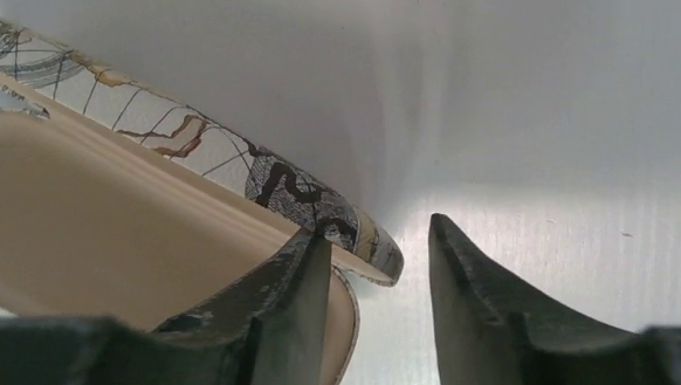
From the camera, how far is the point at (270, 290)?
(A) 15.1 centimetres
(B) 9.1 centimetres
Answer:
B
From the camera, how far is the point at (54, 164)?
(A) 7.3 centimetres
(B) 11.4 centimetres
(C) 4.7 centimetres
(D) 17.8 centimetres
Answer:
D
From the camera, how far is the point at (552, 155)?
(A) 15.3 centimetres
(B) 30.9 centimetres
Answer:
A
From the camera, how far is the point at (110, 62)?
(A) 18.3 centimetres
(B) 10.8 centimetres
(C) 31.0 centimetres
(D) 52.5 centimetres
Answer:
A
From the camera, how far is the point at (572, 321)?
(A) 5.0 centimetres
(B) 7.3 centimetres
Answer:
B
